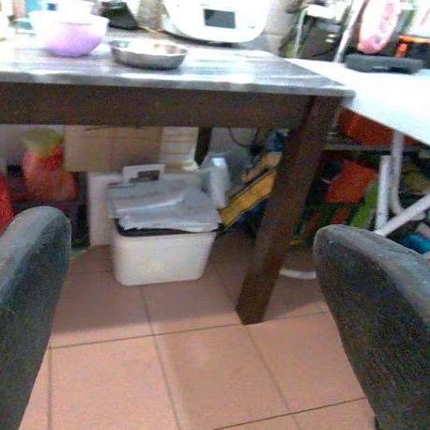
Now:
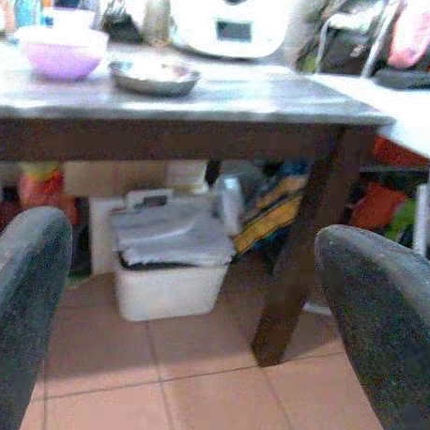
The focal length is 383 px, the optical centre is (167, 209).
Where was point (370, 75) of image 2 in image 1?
[342, 59]
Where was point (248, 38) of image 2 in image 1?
[232, 25]
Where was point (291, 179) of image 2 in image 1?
[272, 155]
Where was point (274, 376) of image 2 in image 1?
[256, 332]
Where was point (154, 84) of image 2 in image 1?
[148, 57]
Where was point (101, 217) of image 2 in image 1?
[99, 190]
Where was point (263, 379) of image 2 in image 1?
[246, 335]
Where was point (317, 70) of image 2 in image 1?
[296, 56]
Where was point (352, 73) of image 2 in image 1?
[327, 58]
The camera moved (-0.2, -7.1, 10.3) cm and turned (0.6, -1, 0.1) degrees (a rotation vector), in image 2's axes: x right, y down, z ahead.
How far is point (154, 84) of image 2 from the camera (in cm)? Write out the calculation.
In image 1: (148, 57)
Lens distortion: small
Corrected for the turn = (148, 57) rotated by (-0.6, 1, -0.1) degrees = (154, 62)
Disparity in y = 62 - 84 = -22 px
Pixels from centre = 62 - 209 = -147 px
Depth = (focal length × move down - pixels from centre × move ahead) / disparity = (383 × (-7.1) - (-147) × 10.3) / (-22) = (-2719.3 - (-1514.1)) / (-22) = -1205.2 / (-22) = 54.8 cm
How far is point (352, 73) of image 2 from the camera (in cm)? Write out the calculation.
In image 1: (327, 58)
Lens distortion: small
Corrected for the turn = (327, 58) rotated by (-0.6, 1, -0.1) degrees = (334, 61)
Disparity in x = 334 - 352 = -18 px
Pixels from centre = 334 - 167 = 167 px
Depth = (focal length × move right - pixels from centre × move ahead) / disparity = (383 × (-0.2) - 167 × 10.3) / (-18) = (-76.6 - 1720.1) / (-18) = -1796.7 / (-18) = 99.8 cm
